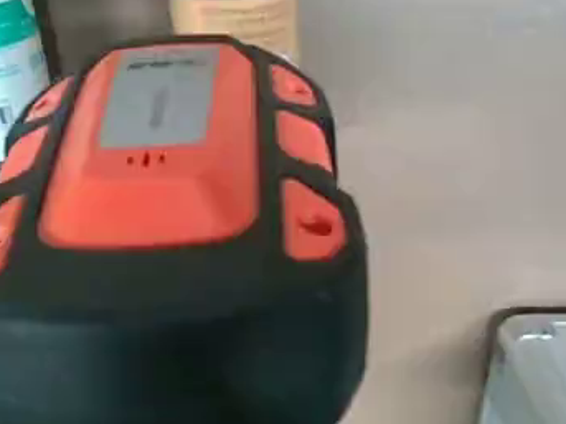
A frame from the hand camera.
Please compare point (302, 243) and point (218, 55) and say which is nearer to the camera. point (302, 243)
Distance between point (302, 243) and point (205, 99) please roughly 1.6 in
Measured from the camera, is point (477, 27) farther than point (296, 238)? yep
